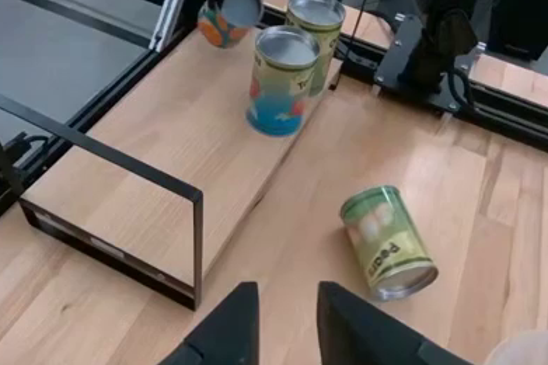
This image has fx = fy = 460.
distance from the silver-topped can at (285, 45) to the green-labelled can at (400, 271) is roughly 251 mm
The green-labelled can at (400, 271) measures 59 mm across.
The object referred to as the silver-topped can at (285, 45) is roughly 114 mm long.
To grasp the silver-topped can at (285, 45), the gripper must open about 59 mm.
